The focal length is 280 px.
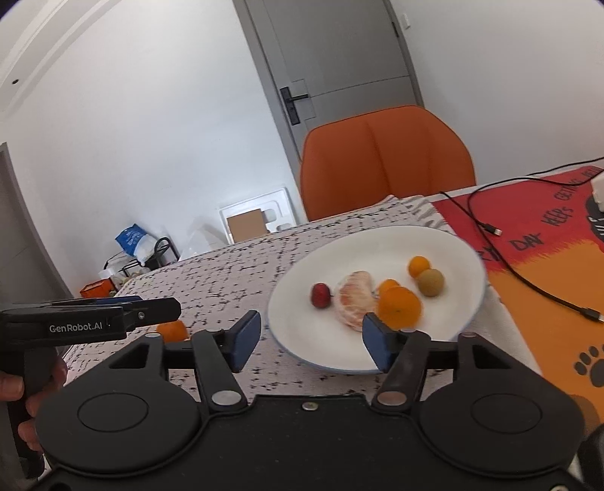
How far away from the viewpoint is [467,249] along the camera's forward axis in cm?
24.0

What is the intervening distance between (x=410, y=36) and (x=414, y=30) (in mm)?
92

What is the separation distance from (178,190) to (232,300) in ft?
5.421

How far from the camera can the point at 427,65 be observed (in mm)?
1152

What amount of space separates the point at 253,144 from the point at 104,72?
52.54 inches

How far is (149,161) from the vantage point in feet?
5.381

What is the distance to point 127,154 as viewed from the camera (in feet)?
5.277

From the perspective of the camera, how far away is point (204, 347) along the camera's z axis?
8.1cm

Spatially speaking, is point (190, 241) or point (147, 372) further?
point (190, 241)

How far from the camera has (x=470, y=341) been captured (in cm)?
7.8

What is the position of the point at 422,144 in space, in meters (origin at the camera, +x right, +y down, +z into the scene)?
(0.310, -0.288, 0.693)

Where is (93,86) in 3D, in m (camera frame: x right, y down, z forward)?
(-1.599, -1.204, 1.344)

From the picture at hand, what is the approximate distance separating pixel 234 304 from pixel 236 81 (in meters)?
1.546

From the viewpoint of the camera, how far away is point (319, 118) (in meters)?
1.509

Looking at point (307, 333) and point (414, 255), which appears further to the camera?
point (414, 255)

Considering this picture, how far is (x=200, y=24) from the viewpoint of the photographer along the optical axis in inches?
48.07

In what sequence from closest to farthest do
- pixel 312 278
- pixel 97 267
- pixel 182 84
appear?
1. pixel 312 278
2. pixel 182 84
3. pixel 97 267

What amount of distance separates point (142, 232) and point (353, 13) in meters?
2.046

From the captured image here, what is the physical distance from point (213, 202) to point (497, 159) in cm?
163.5

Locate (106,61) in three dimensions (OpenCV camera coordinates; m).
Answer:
(-1.458, -1.350, 1.268)

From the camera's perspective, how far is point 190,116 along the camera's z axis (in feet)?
4.961

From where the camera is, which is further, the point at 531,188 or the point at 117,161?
the point at 117,161

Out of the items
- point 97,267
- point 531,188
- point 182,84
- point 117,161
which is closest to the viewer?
point 531,188
